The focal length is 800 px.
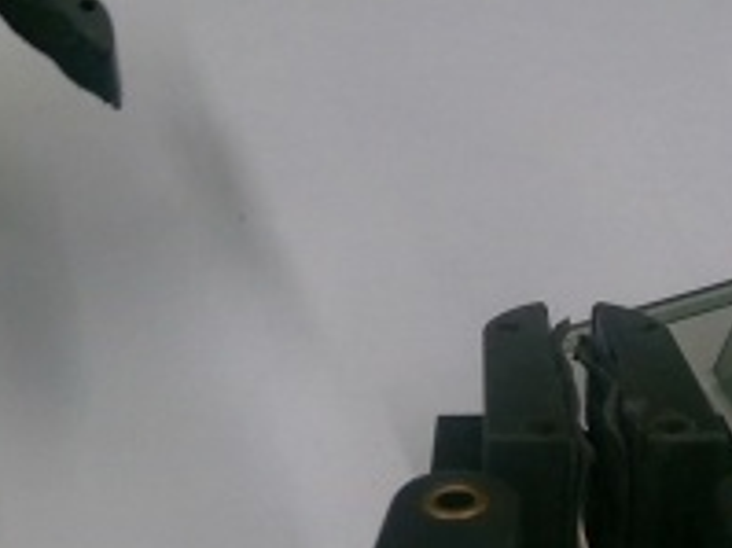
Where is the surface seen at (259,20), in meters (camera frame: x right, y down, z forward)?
(-0.040, -0.100, 0.335)

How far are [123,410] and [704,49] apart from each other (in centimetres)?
25.6

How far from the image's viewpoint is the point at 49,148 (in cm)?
28.5

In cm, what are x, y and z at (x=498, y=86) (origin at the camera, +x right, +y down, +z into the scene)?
(5.0, -7.0, 30.1)

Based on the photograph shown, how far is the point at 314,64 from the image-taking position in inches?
12.34

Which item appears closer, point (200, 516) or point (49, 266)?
point (200, 516)

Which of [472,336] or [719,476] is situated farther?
[472,336]

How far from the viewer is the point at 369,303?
9.12 inches

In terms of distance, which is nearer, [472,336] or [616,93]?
[472,336]

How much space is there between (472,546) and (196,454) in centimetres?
14.9

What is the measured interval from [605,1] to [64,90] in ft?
0.710

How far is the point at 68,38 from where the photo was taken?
18.6 cm

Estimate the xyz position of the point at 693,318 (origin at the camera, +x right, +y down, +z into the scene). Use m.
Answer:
(0.076, 0.010, 0.176)

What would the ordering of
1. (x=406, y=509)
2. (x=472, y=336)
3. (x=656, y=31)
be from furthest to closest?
1. (x=656, y=31)
2. (x=472, y=336)
3. (x=406, y=509)

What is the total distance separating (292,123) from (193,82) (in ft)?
0.142

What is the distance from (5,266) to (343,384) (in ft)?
0.351

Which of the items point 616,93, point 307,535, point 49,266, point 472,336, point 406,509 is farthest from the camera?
point 616,93

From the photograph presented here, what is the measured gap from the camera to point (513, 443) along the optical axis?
75 millimetres

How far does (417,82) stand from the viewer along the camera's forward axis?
0.304 m

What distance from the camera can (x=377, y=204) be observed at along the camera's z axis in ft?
0.854

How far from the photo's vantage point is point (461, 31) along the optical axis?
327mm

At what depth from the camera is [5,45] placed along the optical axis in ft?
1.069

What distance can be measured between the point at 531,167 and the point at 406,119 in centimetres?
4.9
